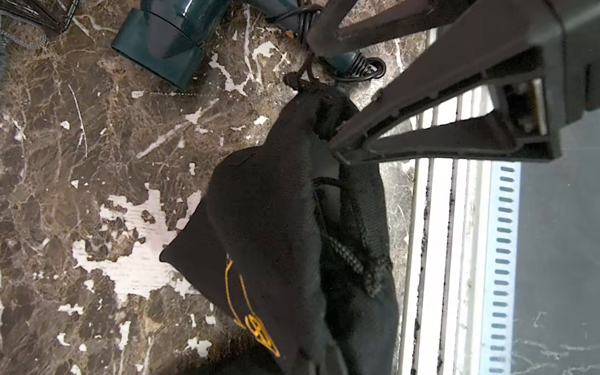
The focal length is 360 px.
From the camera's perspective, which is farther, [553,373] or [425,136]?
[553,373]

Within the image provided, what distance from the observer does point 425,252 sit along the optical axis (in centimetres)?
40.1

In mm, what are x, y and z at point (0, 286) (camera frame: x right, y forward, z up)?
(-260, 336, -80)

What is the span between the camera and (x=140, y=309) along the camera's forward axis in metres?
0.35

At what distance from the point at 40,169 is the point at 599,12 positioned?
40.4 centimetres

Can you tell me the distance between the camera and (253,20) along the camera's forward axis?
1.230ft

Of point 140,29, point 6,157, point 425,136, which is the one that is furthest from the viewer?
point 6,157

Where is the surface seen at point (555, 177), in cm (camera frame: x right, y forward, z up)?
(30.9, 42.4, 1.2)

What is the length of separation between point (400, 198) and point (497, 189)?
120 millimetres

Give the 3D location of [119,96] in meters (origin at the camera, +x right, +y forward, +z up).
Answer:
(-0.173, 0.354, 0.084)

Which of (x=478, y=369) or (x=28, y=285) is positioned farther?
(x=478, y=369)

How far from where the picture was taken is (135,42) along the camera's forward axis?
311mm

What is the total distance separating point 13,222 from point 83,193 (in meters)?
0.06

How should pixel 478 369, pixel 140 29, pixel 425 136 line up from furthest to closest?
pixel 478 369, pixel 140 29, pixel 425 136

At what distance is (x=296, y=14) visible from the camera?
33.6 centimetres

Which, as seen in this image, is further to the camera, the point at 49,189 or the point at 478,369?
the point at 478,369

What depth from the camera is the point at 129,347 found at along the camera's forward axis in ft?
1.15

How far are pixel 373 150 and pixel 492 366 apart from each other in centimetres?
38.2

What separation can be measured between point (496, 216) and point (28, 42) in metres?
0.51

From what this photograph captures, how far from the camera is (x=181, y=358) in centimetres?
35.7

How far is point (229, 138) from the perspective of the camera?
0.37m

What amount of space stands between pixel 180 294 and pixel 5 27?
28.4 centimetres

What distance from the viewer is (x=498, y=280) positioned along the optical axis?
408 mm
